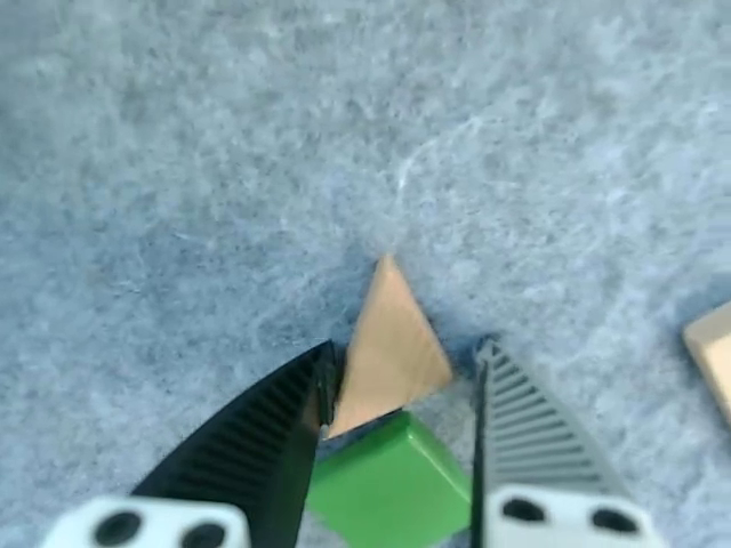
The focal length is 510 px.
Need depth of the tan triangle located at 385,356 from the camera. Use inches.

4.1 in.

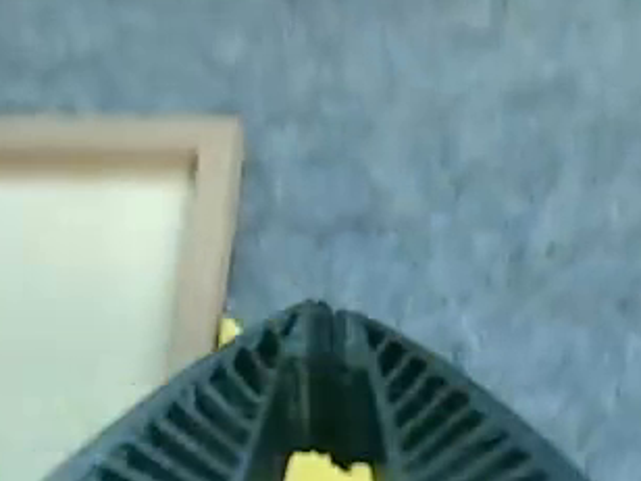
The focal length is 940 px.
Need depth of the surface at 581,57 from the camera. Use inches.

9.9 in.

